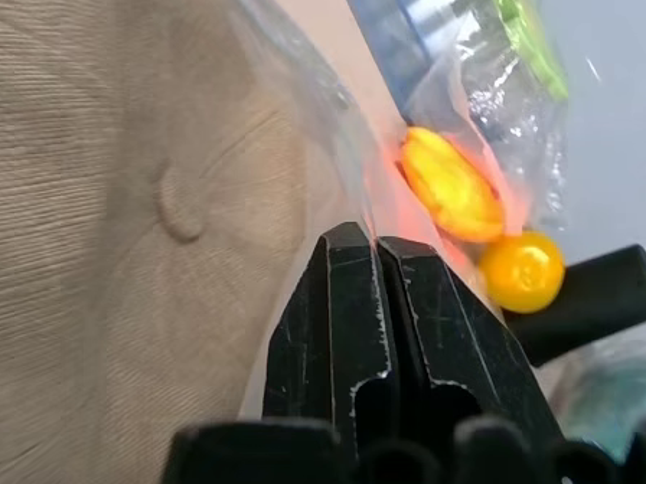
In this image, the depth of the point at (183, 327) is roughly 16.0 cm.
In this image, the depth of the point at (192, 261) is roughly 17.0 cm.
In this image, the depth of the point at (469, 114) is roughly 43.3 cm.
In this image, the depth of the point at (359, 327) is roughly 7.0 cm.
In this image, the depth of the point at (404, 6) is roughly 46.9 cm.
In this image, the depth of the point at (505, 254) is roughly 43.0 cm.
